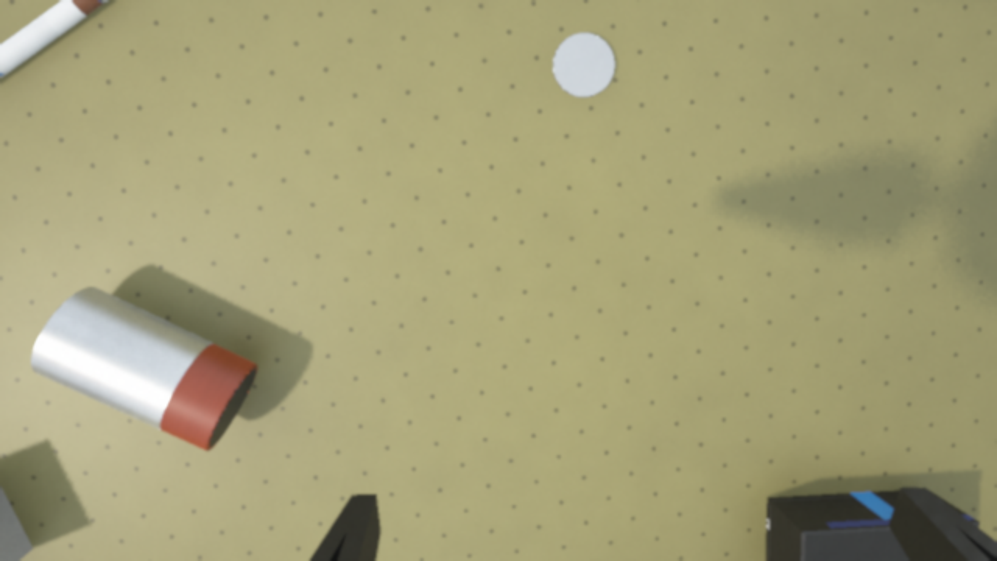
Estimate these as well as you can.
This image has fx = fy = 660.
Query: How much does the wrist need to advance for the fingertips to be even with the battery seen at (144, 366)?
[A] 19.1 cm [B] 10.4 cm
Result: [B]
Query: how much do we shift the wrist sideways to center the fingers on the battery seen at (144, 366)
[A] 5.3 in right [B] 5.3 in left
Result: [B]
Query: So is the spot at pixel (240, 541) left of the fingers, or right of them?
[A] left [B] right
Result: [A]
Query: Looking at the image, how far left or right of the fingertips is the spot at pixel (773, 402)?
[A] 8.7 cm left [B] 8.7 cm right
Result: [B]
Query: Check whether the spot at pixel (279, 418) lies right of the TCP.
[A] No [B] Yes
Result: [A]
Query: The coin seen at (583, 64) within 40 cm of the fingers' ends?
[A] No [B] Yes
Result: [B]
